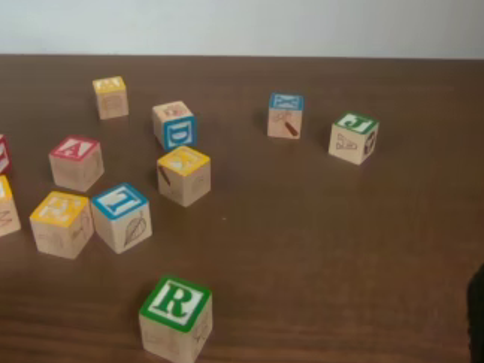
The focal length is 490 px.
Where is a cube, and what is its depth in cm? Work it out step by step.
Position in the image: (178, 305)
Edges: (161, 355), (191, 282)
Size in pixels = sqrt((191 - 161)^2 + (355 - 282)^2) = 79 px
Real size ≈ 4.2 cm
Distance = focal length * real size / size in pixels = 490 * 4.2 / 79 = 26.1 cm
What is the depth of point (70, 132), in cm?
47.7
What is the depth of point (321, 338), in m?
0.273
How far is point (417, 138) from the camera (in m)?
0.452
